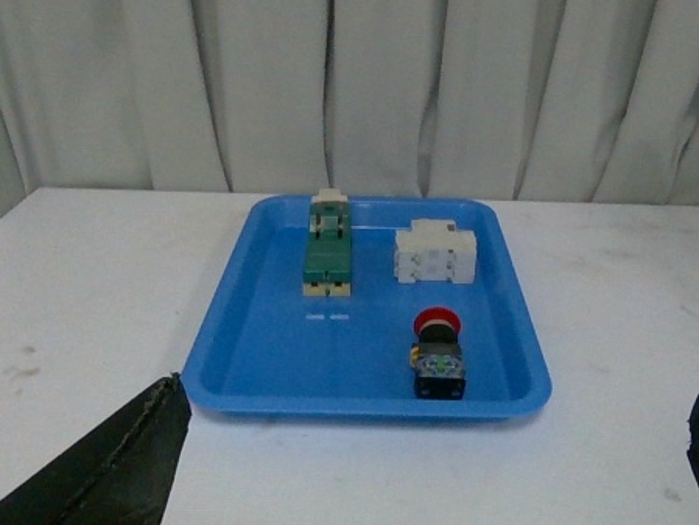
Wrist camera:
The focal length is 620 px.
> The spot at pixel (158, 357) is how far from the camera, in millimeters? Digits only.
513
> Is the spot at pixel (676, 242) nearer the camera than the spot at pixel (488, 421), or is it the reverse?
spot at pixel (488, 421)
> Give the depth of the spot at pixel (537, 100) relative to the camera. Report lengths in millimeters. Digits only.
675
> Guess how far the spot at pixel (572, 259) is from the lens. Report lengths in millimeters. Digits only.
639
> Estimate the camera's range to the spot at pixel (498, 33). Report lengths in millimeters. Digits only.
621
